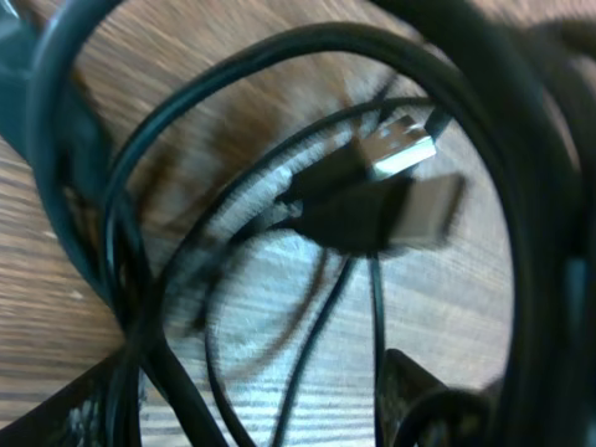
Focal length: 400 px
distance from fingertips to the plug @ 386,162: 0.059 m.
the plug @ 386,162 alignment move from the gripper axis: 0.031 m right, 0.042 m up.
